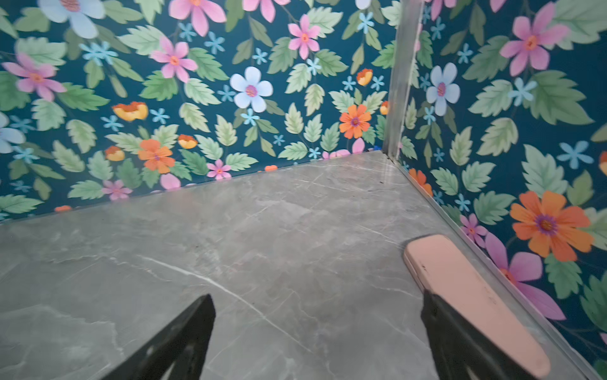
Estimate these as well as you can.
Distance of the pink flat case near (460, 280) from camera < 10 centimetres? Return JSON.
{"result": false}
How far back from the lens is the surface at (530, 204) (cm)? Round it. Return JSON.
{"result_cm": 30}
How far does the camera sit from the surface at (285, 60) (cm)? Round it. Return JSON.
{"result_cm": 46}
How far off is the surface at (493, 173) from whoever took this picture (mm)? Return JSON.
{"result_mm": 345}
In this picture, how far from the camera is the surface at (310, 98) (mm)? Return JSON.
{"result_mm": 511}
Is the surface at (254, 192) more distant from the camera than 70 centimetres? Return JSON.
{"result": false}
